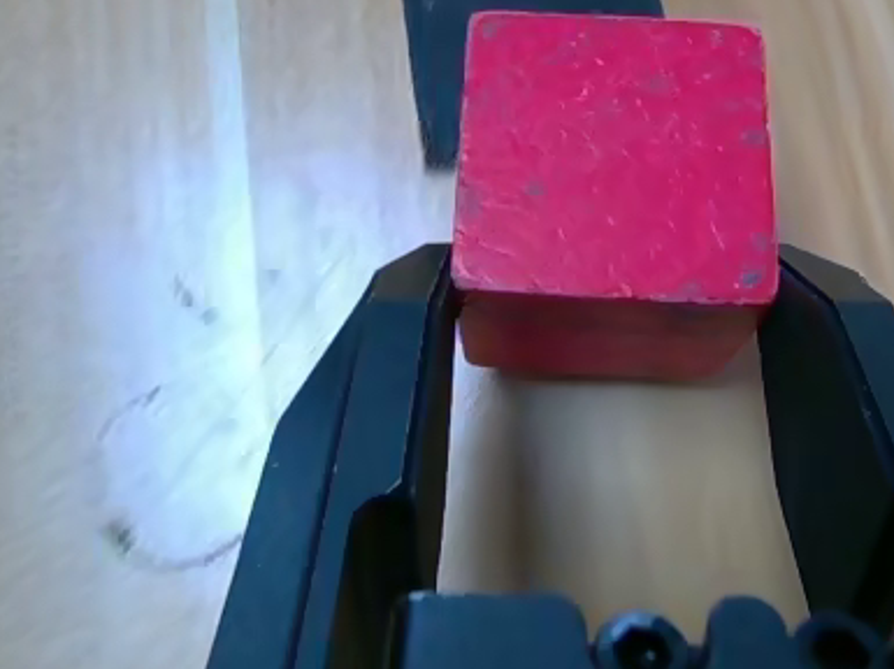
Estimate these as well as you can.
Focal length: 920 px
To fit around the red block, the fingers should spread 39 millimetres.
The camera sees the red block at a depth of 111 millimetres.
